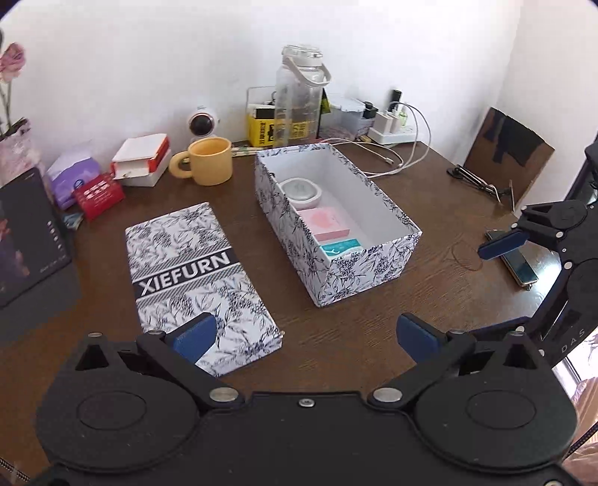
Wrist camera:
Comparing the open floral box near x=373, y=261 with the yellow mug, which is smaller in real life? the yellow mug
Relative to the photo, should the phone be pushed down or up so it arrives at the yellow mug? up
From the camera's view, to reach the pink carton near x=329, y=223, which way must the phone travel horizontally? left
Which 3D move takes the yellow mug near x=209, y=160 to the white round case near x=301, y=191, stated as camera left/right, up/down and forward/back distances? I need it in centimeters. 18.0 cm to the right, then 6.6 cm down, then 0.5 cm forward
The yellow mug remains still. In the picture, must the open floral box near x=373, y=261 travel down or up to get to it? up
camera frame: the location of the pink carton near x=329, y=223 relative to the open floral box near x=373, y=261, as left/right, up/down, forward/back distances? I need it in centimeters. 4.9 cm to the left, then 5.8 cm up, then 12.0 cm forward
